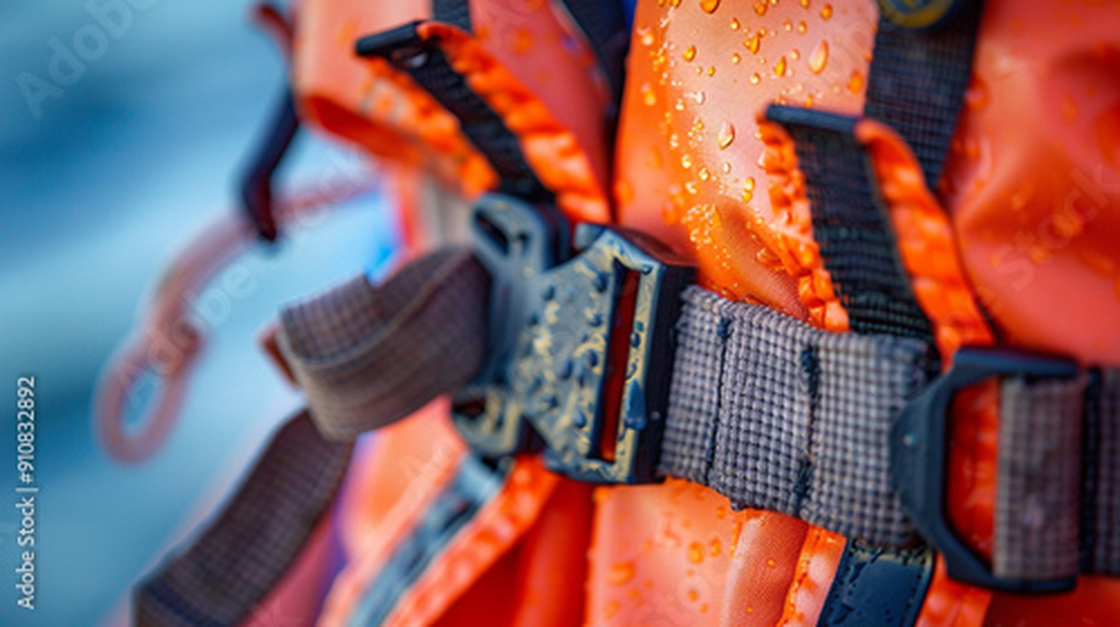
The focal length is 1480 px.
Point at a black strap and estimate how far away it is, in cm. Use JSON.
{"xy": [852, 225], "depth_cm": 29.8}
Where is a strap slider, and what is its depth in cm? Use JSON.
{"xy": [932, 460], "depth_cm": 28.3}
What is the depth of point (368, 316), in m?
0.40
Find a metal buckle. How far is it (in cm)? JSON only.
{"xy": [574, 345], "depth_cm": 36.8}
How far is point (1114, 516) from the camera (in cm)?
27.3
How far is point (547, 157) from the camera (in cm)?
39.0
